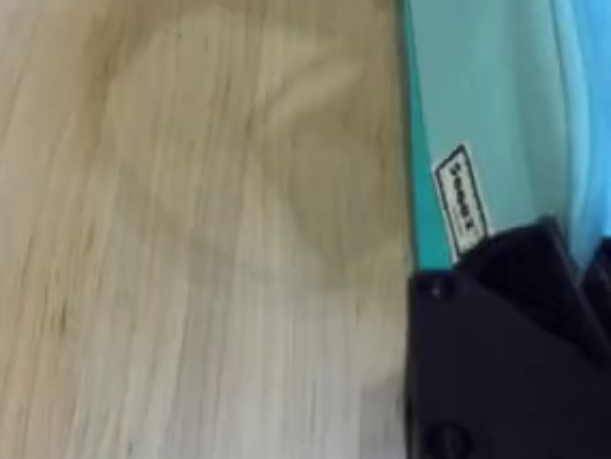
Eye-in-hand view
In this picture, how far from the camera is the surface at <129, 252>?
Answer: 285 mm
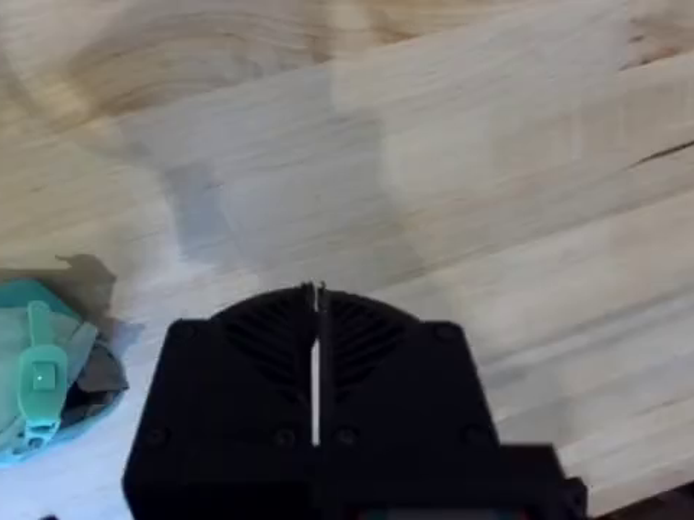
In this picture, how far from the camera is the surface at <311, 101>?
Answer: 262 mm
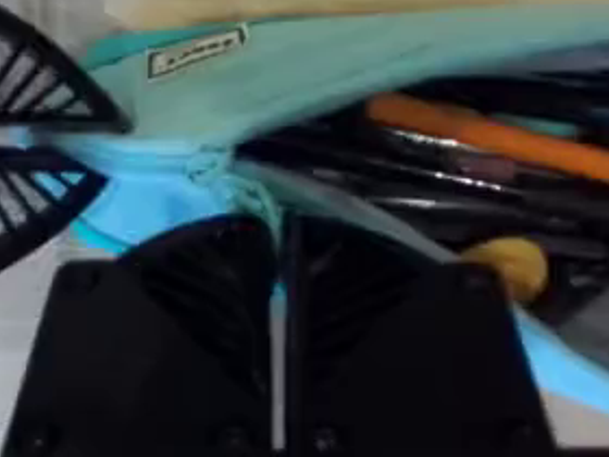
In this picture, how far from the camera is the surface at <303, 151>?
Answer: 239 mm
